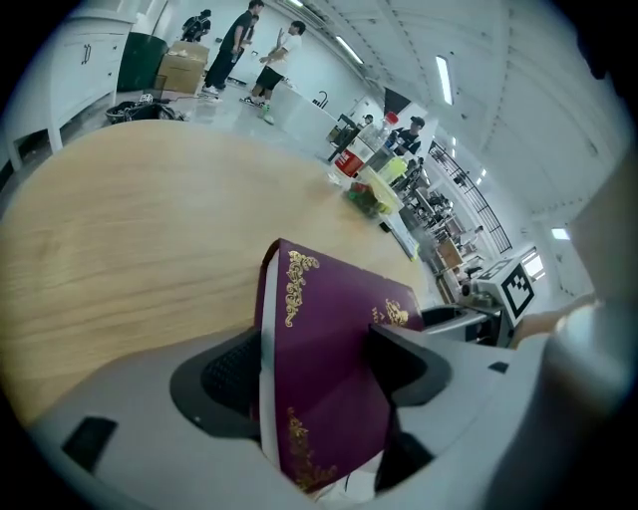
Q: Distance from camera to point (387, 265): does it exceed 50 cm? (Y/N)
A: N
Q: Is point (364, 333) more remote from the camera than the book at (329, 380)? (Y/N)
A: Y
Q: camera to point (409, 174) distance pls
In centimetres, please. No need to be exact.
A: 358 cm
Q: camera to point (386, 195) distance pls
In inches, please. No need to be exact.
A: 14 in
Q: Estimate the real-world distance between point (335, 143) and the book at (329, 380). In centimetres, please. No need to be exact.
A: 447 cm
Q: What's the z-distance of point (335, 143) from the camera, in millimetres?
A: 3395 mm
